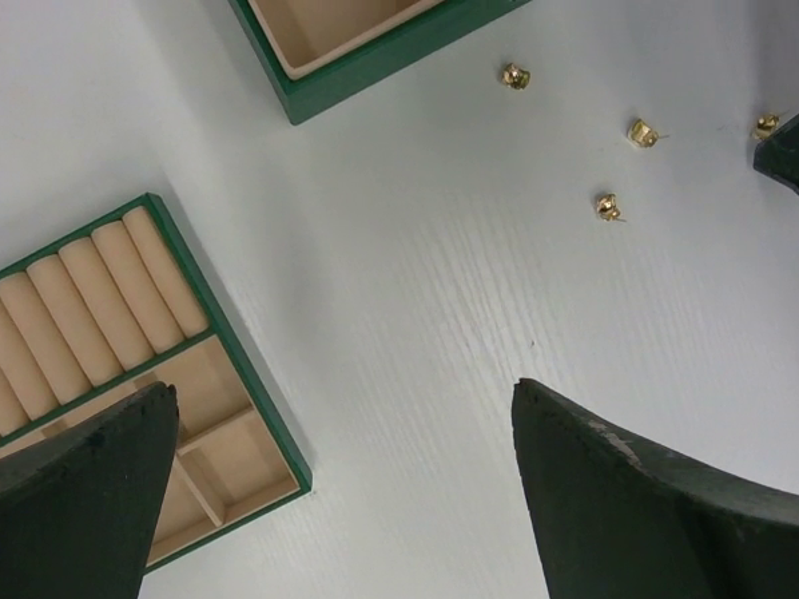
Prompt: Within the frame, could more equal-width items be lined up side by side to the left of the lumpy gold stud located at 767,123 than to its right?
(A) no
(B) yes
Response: B

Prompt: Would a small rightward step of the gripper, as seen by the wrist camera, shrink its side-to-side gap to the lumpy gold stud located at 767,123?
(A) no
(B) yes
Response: B

